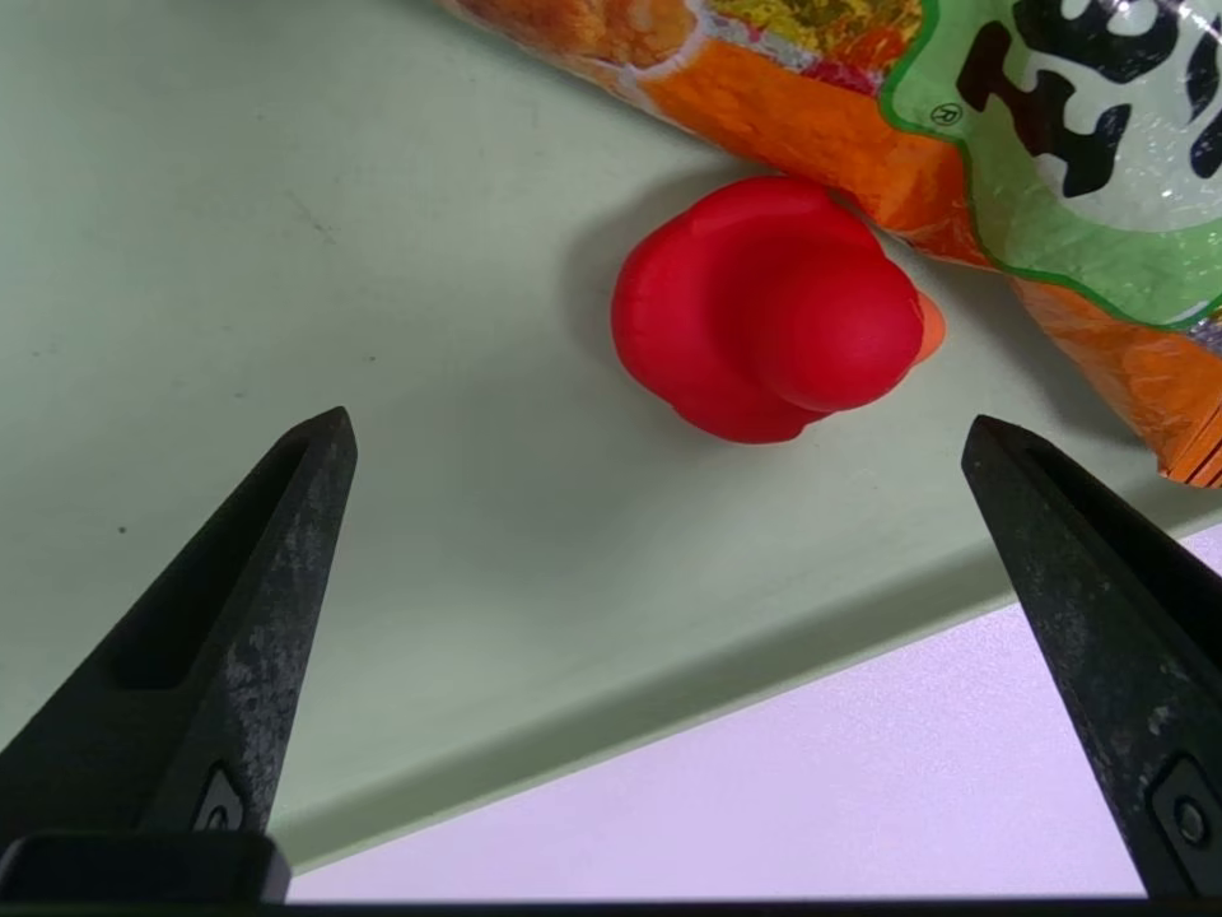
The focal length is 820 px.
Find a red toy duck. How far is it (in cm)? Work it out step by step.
Pixel: (766, 312)
Edges: (666, 401), (869, 228)
Size in the image = sqrt((869 - 666)^2 + (401 - 228)^2) = 267 px
Physical size: about 4.4 cm
Distance = focal length * physical size / size in the image = 820 * 4.4 / 267 = 13.5 cm
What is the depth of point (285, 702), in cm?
9.2
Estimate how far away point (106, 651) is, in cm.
7.7
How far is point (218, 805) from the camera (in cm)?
7.6
